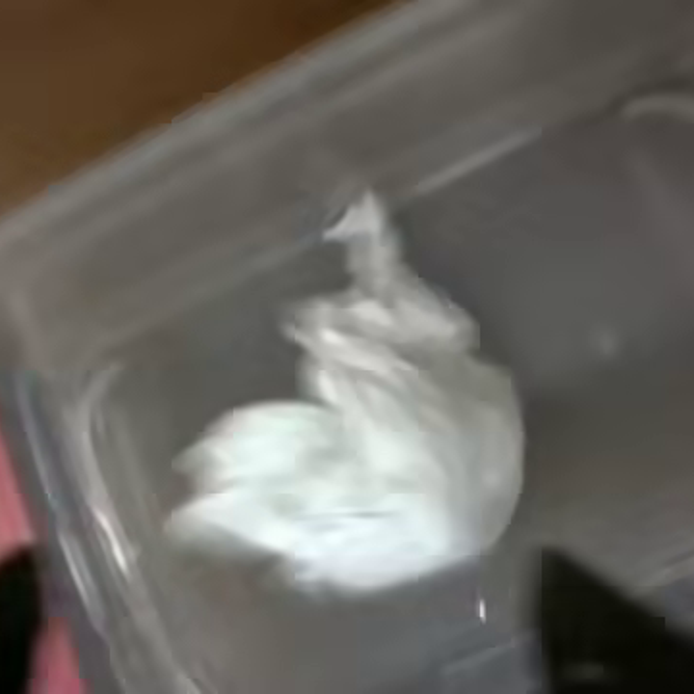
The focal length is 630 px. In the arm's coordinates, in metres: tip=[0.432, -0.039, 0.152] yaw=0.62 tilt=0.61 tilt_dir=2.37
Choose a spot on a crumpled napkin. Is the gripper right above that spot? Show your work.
Crumpled napkin: pixel (351, 453)
Spot straight below the gripper: (335, 505)
Gap right in the picture ~ 0.006 m
Gap up in the picture ~ 0.018 m
Picture right, in the arm's axes = (cos(yaw), sin(yaw)) = (cos(0.62), sin(0.62)) = (0.814, 0.581)
Picture up, in the arm's axes = (-sin(yaw), cos(yaw)) = (-0.581, 0.814)
Move = gap right * picture right + gap up * picture up = 0.006 * (0.814, 0.581) + 0.018 * (-0.581, 0.814) = (-0.006, 0.018) m
Goal = tip + move = (0.432, -0.039) + (-0.006, 0.018) = (0.426, -0.021) m
Distance to move = sqrt((-0.006)**2 + 0.018**2) = 0.019 m
Lined up (within 0.02 m)? 0.019 < 0.02, so yes
